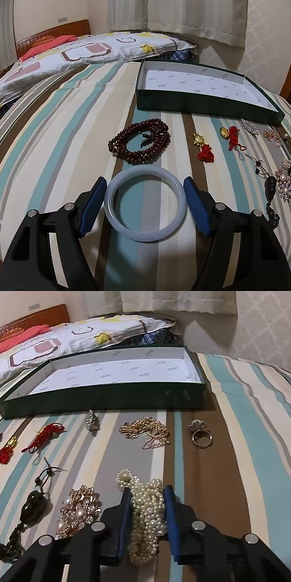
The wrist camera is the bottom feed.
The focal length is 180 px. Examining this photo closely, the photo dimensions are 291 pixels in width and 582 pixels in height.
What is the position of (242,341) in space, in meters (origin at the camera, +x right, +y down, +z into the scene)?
(0.463, -0.467, 0.665)

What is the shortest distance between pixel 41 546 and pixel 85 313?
199.7 centimetres

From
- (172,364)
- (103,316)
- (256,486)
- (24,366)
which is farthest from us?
(103,316)

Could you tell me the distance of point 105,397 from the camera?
20.5cm

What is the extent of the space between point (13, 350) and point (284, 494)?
54.06 inches

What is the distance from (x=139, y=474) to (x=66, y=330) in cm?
107.4

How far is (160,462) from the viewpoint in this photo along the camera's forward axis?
151 mm

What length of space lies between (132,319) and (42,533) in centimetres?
106.5

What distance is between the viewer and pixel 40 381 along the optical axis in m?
0.34

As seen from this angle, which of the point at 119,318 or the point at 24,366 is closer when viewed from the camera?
the point at 24,366

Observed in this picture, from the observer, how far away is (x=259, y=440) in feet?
0.53

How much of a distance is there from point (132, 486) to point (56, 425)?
5.35 inches

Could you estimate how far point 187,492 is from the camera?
0.13 metres

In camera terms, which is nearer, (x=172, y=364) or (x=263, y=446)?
(x=263, y=446)

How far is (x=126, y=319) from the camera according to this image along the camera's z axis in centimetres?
87.0

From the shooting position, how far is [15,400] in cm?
21.0

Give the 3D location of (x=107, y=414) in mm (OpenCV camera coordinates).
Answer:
(-47, -27, 212)

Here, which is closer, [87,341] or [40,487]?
[40,487]

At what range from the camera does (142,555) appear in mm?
89

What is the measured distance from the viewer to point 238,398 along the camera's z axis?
0.23 metres

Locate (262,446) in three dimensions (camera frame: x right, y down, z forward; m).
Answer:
(0.123, 0.008, 0.156)

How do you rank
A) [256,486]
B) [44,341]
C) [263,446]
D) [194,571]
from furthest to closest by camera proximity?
[44,341], [263,446], [256,486], [194,571]

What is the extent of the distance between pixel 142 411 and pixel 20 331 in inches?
96.93
